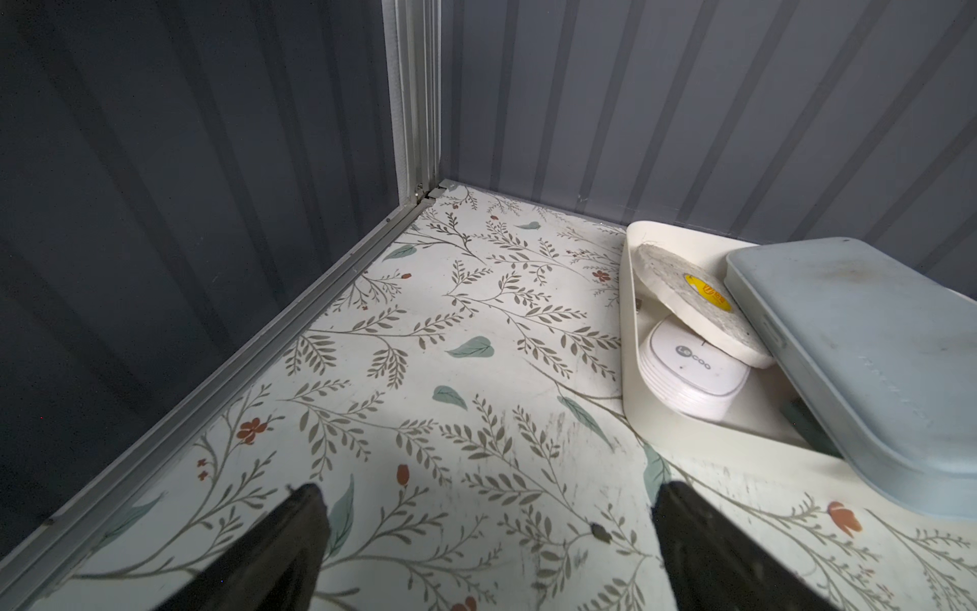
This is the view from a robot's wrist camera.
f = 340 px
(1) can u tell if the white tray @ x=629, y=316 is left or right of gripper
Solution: Easy: right.
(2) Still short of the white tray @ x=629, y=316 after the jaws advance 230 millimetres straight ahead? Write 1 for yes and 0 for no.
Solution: 0
